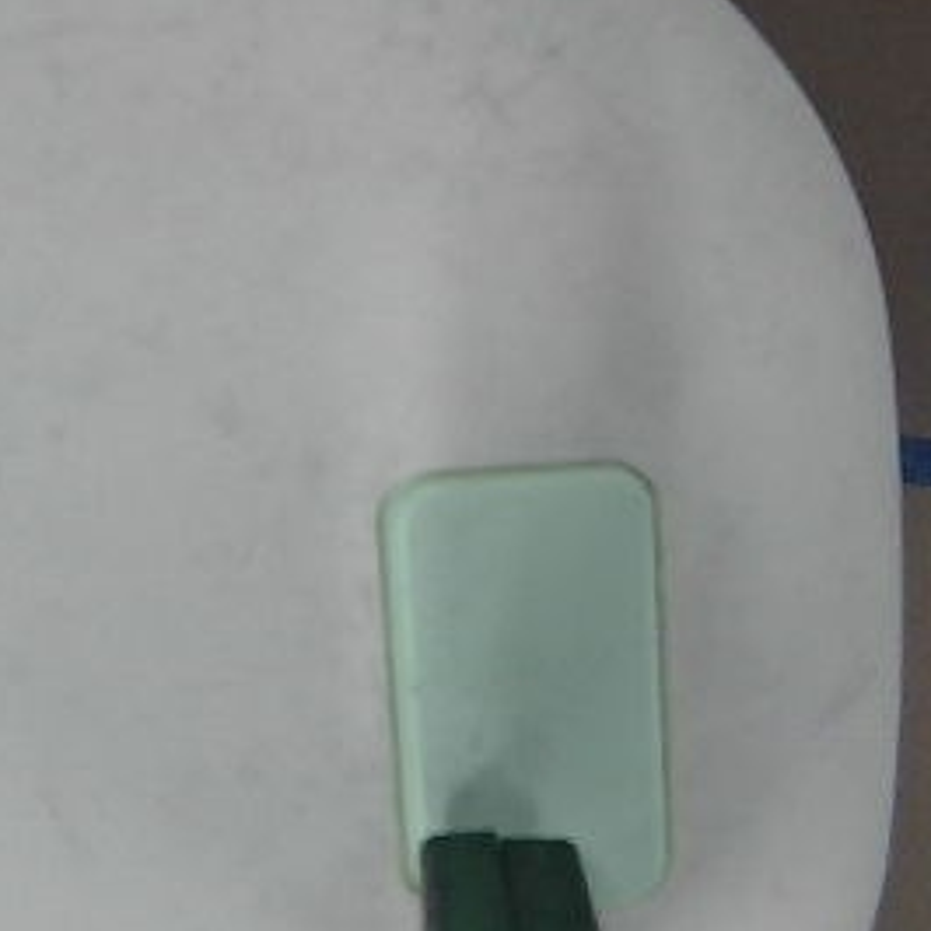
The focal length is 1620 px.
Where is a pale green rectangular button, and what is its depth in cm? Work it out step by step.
Pixel: (523, 568)
Opposite edges: (395, 691), (660, 681)
Span in pixels = √((660 − 395)² + (691 − 681)²) = 265 px
Real span ≈ 2.5 cm
Distance from the camera = focal length × real span ÷ span in pixels = 1620 × 2.5 ÷ 265 = 15.3 cm
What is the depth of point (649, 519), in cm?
15.0
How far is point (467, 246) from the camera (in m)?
0.15
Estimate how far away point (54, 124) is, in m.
0.15
